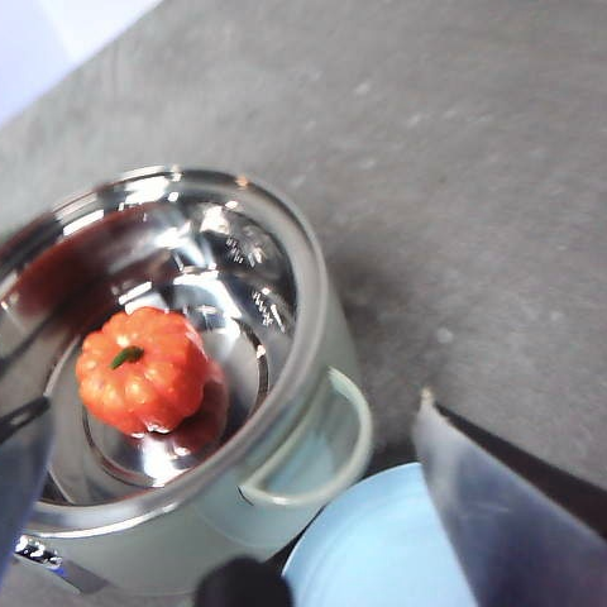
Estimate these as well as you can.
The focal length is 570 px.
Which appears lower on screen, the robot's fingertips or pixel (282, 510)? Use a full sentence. In the 2D image, pixel (282, 510) appears lower than the robot's fingertips.
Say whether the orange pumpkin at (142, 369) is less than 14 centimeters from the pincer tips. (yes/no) No
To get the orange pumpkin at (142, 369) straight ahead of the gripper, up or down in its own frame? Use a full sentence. In the end effector's frame, pointing straight at the orange pumpkin at (142, 369) requires the gripper to move down.
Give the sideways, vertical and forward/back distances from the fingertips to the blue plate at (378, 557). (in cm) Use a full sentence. The fingertips will meet the blue plate at (378, 557) after a gripper-frame move of 8.2 centimeters right, 18.2 centimeters down and 13.7 centimeters forward.
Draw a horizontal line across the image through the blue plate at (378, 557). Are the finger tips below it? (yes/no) No.
